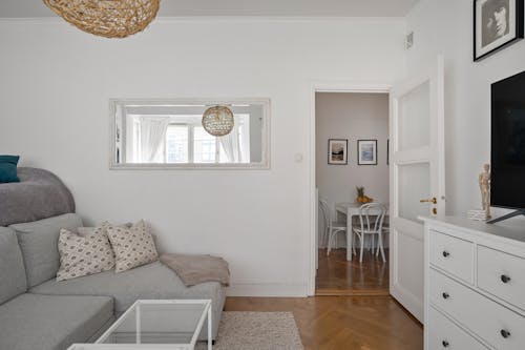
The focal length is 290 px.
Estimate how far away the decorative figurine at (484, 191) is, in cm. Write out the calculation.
Edge pixels: (484, 163), (485, 219)
True size ≈ 33.3 cm
Size in pixels = sqrt((485 - 484)^2 + (219 - 163)^2) = 56 px
Distance from the camera = focal length * true size / size in pixels = 290 * 33.3 / 56 = 172.4 cm
